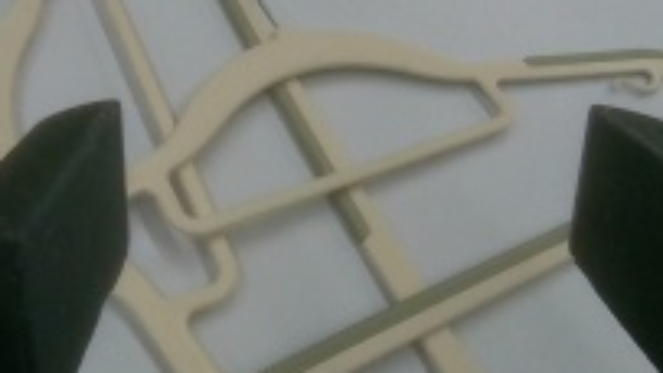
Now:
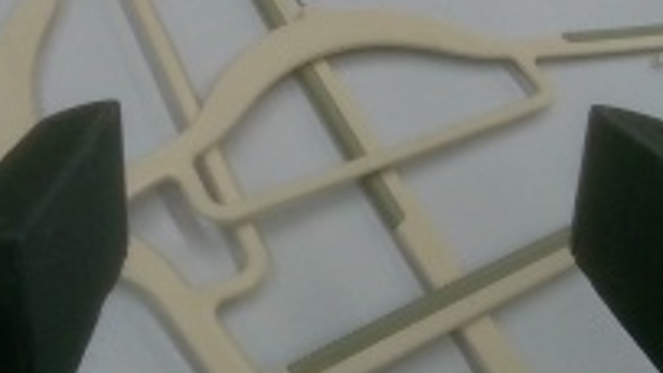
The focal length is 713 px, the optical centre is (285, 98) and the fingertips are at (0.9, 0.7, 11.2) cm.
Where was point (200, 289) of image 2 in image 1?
[173, 299]
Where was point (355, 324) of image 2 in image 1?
[322, 334]
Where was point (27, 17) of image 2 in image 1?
[8, 33]
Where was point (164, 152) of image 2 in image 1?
[141, 166]
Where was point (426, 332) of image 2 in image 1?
[389, 342]
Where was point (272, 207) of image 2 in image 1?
[244, 221]
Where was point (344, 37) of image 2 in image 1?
[316, 57]
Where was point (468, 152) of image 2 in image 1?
[433, 170]
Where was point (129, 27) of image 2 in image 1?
[107, 44]
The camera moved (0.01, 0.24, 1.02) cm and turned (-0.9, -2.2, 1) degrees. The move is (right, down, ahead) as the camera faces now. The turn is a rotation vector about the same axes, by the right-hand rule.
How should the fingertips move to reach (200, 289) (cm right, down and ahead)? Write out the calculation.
Match in image 1: (173, 299)
Lens distortion: small
With the camera's turn undone = (173, 299) rotated by (0.9, 2.2, -1) degrees = (205, 288)
Parallax in x = 205 − 200 = 5 px, too small to triangulate
Estimated depth ≈ 21.5 cm
Right of the camera = (x − centre x) × depth ÷ focal length = (200 − 285) × 21.5 ÷ 713 = -2.6 cm
Down from the camera = (y − centre y) × depth ÷ focal length = (289 − 98) × 21.5 ÷ 713 = 5.8 cm
Offset = (right, down, depth) − fingertips = (-2.6, 5.8, 21.5) − (0.9, 0.7, 11.2) = (-3.5, 5.1, 10.3) cm
If I closed now, would that point be between the fingertips? no
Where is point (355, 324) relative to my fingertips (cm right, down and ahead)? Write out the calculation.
Match in image 1: (322, 334)
Lens distortion: small
With the camera's turn undone = (322, 334) rotated by (0.9, 2.2, -1) degrees = (353, 321)
Parallax in y = 321 − 324 = -3 px, too small to triangulate
Estimated depth ≈ 21.8 cm
Right of the camera = (x − centre x) × depth ÷ focal length = (355 − 285) × 21.8 ÷ 713 = 2.1 cm
Down from the camera = (y − centre y) × depth ÷ focal length = (324 − 98) × 21.8 ÷ 713 = 6.9 cm
Offset = (right, down, depth) − fingertips = (2.1, 6.9, 21.8) − (0.9, 0.7, 11.2) = (1.2, 6.2, 10.6) cm
If I closed now, would that point be between the fingertips? no
